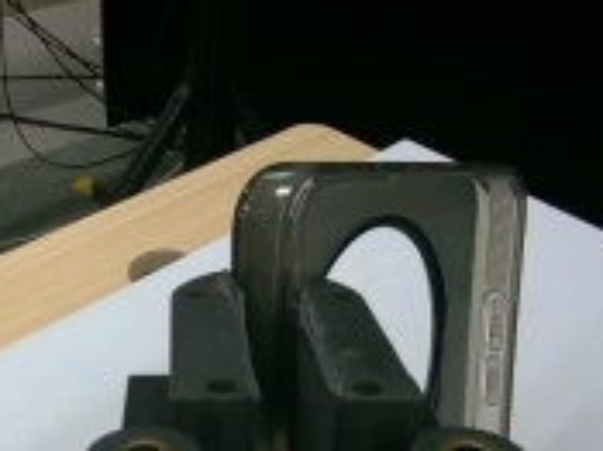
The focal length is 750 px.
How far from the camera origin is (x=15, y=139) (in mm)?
1859

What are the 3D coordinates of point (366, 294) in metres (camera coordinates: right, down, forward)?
(0.039, 0.043, 0.468)

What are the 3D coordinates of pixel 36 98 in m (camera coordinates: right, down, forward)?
(-0.741, -0.357, 2.038)

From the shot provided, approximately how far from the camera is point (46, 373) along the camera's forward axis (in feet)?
1.249

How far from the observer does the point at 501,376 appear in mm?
137

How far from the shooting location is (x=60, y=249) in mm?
499

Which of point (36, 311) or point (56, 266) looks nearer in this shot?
point (36, 311)

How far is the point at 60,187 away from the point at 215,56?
512 millimetres

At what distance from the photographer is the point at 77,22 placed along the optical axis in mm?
2012

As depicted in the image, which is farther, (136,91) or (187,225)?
(136,91)

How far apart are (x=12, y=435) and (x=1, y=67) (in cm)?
201.4

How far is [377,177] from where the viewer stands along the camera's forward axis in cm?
11.8

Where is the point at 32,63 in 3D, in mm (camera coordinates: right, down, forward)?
(-807, -487, 2197)

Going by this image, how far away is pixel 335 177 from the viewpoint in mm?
114

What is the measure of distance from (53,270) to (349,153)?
0.280 metres

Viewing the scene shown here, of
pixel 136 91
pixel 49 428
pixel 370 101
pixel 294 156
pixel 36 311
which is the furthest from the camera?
pixel 136 91

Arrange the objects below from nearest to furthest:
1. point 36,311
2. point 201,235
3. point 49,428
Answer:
1. point 49,428
2. point 36,311
3. point 201,235

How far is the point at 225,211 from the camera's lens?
1.834 ft

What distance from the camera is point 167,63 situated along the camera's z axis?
157.4 cm

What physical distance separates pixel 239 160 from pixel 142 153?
945mm

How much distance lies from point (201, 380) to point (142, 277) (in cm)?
41.5

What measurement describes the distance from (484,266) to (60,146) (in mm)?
1843
